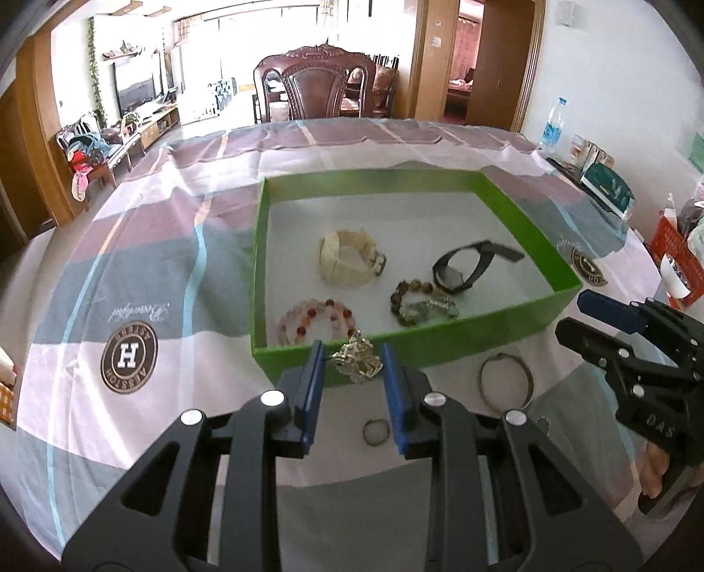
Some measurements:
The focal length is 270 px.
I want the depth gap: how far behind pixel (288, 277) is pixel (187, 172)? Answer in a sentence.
Along the optical axis, pixel (187, 172) is offset behind pixel (288, 277) by 0.173 metres.
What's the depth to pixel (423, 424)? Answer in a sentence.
From the viewpoint of this photo, pixel (423, 424) is 0.070 metres away.
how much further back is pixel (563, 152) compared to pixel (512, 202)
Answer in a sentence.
From the camera, pixel (563, 152) is more distant than pixel (512, 202) by 0.419 metres.
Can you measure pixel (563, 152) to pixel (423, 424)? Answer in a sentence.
Between pixel (563, 152) and pixel (423, 424), the distance is 1.101 metres.
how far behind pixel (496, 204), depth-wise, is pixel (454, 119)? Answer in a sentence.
The difference in camera distance, pixel (454, 119) minus pixel (496, 204), is 3.019 metres.
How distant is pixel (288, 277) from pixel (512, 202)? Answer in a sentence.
A straight line from pixel (512, 202) to pixel (288, 277) would be 0.265 metres long.
